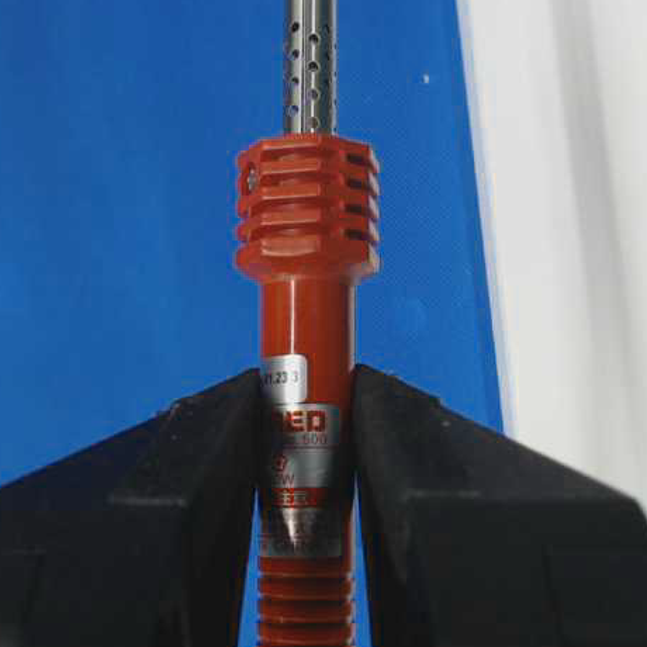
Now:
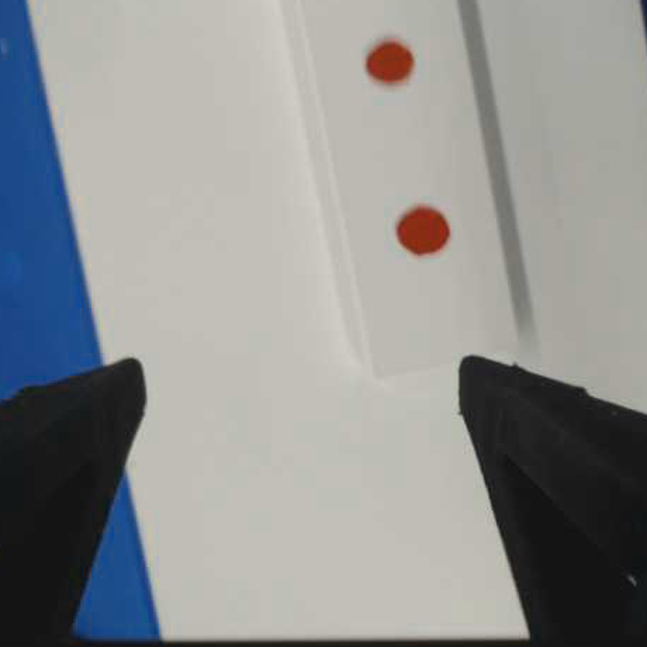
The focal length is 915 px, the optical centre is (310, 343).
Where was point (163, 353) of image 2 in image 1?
[552, 385]
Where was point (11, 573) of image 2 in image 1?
on the gripper
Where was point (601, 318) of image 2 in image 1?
out of view
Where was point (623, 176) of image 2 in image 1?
out of view
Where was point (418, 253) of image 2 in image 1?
out of view
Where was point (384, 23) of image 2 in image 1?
out of view
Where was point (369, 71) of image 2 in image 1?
out of view
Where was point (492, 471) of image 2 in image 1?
on the gripper
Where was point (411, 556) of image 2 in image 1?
out of view
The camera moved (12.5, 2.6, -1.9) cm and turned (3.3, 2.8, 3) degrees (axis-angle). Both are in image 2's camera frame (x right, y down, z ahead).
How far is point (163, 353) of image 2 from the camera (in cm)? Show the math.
Same point in image 1: (552, 385)
Lens distortion: small
With the camera's turn undone = (552, 385) rotated by (-3.3, -2.8, -3) degrees = (509, 426)
Shift in x = 509 - 163 = 346 px
Pixels from centre = 509 - 310 = 199 px
Depth = (focal length × move right - pixels from centre × move ahead) / shift = (915 × 12.5 - 199 × (-1.9)) / 346 = (11437.5 - (-378.1)) / 346 = 11815.6 / 346 = 34.1 cm
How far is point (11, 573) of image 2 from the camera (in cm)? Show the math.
Same point in image 1: it moves with the camera, so can't triangulate
Depth ≈ 12.1 cm
